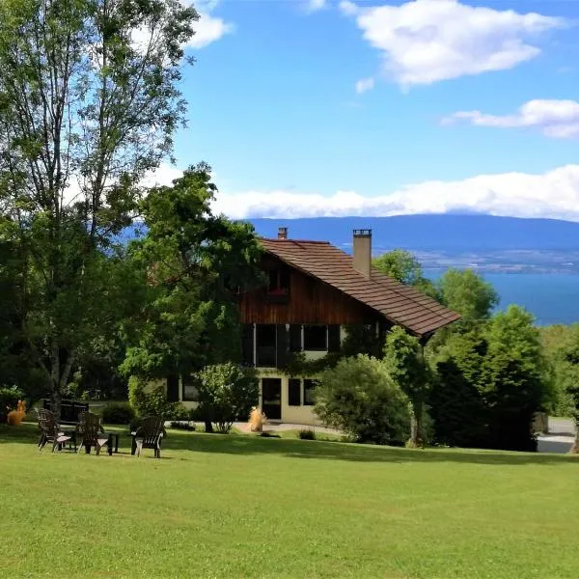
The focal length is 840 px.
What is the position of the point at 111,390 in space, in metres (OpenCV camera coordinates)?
(-10.26, 5.81, 48.56)

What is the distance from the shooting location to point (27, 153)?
936 inches

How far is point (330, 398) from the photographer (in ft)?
103

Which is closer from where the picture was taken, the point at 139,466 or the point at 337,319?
the point at 139,466

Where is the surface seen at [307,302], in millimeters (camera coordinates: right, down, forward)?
(898, 655, 42375)

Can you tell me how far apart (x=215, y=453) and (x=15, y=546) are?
13133 millimetres

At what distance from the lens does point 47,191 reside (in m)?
24.7

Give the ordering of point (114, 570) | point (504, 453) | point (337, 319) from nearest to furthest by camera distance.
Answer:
point (114, 570)
point (504, 453)
point (337, 319)

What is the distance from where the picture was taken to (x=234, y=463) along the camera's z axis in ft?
60.8

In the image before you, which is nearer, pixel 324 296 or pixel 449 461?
pixel 449 461

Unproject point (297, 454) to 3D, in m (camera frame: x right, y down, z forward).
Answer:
(0.22, 4.47, 22.77)

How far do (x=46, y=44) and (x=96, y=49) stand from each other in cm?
181

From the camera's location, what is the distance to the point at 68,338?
76.4 feet

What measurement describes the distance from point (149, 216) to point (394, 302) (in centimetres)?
1914

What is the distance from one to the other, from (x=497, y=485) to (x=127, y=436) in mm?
12126

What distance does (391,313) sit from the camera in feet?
132

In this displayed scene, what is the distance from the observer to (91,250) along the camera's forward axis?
24.8 meters

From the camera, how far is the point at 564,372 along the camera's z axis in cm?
3178

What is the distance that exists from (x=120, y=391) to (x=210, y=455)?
96.9 feet

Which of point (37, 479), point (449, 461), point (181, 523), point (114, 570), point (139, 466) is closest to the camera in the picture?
point (114, 570)

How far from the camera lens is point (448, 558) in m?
9.35

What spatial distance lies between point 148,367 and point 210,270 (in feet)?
15.0

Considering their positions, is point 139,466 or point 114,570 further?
point 139,466
